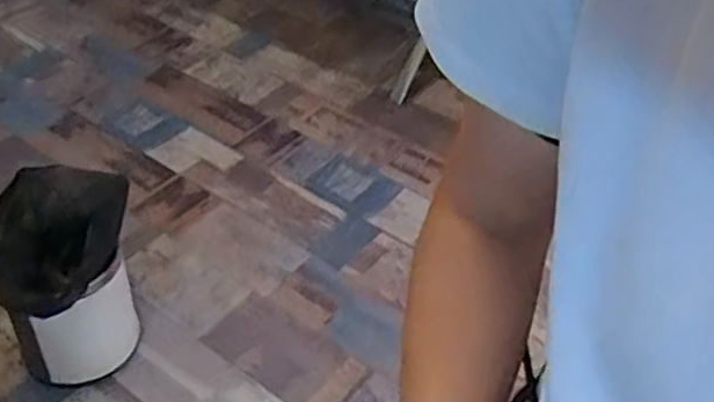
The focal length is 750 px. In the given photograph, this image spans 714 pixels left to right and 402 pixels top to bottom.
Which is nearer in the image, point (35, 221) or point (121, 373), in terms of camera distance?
point (35, 221)

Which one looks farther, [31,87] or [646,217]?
[31,87]

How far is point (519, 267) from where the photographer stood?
0.400m

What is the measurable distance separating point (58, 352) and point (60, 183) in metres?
0.342

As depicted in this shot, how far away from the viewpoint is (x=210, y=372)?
1566 mm

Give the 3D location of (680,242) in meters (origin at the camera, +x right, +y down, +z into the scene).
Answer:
(0.098, 0.013, 0.228)

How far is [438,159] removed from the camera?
7.154 ft

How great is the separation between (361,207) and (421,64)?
668 millimetres

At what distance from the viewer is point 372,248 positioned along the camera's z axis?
188.8cm

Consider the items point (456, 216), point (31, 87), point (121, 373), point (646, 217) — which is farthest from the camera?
point (31, 87)

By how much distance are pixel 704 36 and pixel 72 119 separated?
2.221 m

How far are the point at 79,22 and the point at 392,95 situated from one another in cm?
113.3

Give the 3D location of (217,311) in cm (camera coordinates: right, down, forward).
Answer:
(-32.0, 25.2, 170.4)

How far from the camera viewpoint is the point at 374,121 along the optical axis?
230.9 cm

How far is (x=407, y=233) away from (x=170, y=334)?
655 millimetres

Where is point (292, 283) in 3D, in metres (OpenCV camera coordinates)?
(-0.154, 0.197, 1.784)

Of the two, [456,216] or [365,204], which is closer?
[456,216]

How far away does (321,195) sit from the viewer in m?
2.031

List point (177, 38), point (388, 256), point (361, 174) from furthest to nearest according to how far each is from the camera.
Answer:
1. point (177, 38)
2. point (361, 174)
3. point (388, 256)

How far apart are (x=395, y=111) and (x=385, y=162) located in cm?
24.1

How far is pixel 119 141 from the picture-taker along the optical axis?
2.127m

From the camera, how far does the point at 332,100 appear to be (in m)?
2.372

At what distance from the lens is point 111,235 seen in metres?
1.442
